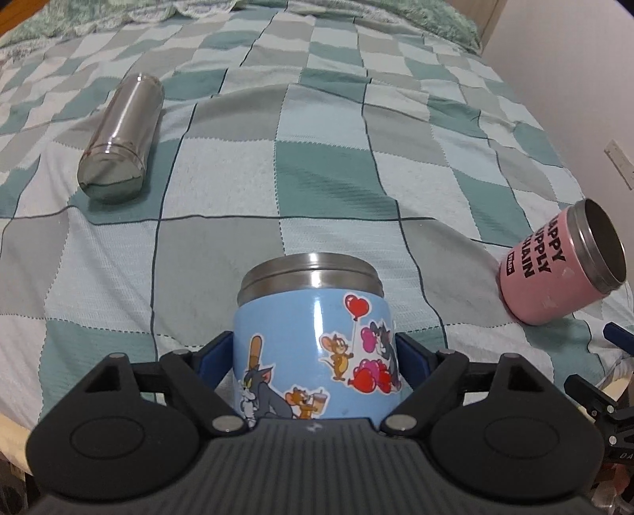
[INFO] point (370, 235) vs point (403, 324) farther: point (370, 235)
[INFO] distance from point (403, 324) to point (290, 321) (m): 0.113
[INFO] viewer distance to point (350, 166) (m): 0.271
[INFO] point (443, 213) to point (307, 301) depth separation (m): 0.149
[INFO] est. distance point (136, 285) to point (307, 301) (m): 0.138
